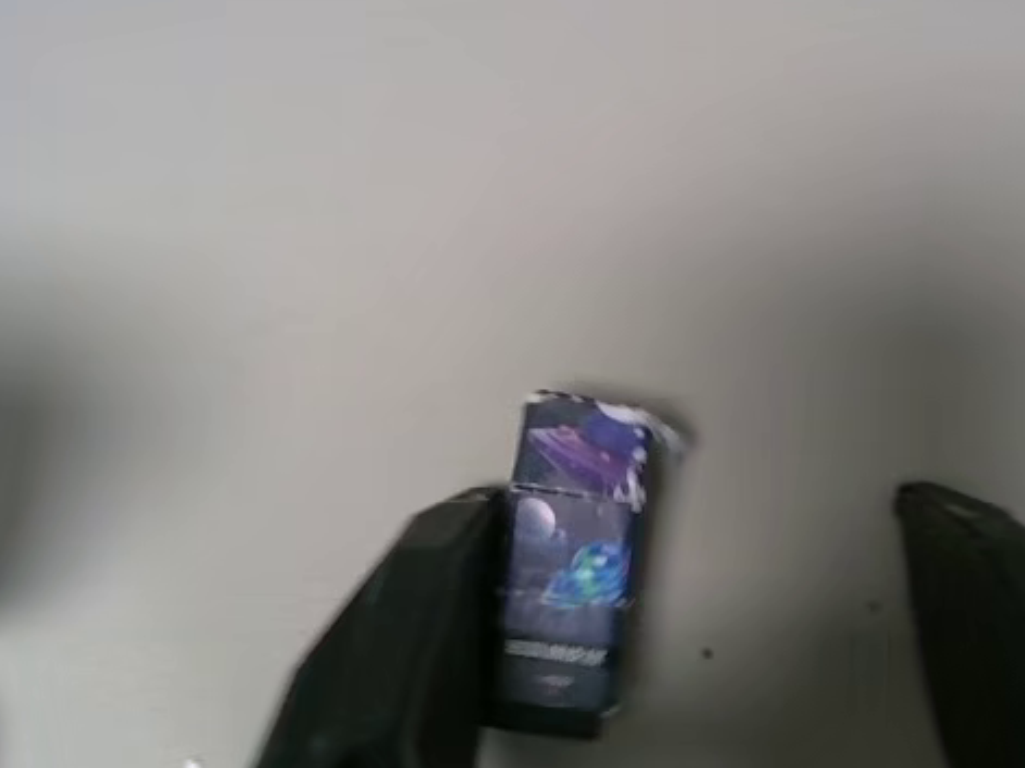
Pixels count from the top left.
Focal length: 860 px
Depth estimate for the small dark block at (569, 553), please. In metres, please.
Depth: 0.108 m.
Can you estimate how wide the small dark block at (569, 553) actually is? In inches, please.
My estimate is 0.7 in.
